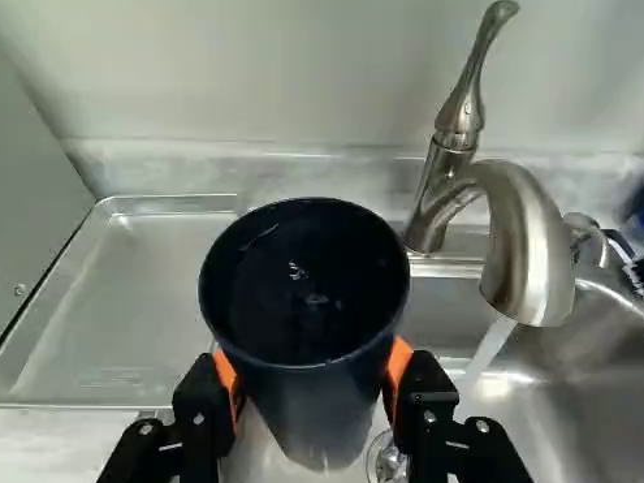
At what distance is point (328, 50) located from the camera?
389mm

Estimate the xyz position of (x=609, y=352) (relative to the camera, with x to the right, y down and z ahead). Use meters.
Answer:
(0.389, 0.150, 0.412)

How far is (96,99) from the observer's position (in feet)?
1.41

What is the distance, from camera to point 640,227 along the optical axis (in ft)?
1.54

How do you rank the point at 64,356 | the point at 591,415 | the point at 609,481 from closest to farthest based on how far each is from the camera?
the point at 64,356, the point at 609,481, the point at 591,415

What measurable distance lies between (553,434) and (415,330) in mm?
257

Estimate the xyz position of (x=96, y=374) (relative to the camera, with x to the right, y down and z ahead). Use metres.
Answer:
(-0.240, 0.141, 0.307)

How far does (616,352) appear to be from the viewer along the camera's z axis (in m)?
0.40

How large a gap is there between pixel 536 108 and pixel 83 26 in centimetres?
55.5

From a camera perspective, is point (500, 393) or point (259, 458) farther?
point (500, 393)

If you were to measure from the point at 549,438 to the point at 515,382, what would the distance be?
90mm

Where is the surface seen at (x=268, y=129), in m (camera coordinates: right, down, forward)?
(-0.075, -0.153, 0.454)

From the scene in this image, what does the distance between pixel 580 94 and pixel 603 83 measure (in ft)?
0.08

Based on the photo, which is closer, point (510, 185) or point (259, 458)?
point (510, 185)

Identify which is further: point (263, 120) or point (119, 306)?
point (263, 120)

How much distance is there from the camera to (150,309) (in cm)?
36.9

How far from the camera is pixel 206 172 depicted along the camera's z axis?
0.47 m

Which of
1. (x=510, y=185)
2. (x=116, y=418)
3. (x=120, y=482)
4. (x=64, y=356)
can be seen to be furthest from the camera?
(x=64, y=356)

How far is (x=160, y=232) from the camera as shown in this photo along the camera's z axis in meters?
0.47

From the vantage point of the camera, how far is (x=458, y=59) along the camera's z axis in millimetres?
393

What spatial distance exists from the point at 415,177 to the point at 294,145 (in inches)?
7.11

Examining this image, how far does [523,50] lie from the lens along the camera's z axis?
38.6cm

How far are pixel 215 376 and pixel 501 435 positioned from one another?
116 mm
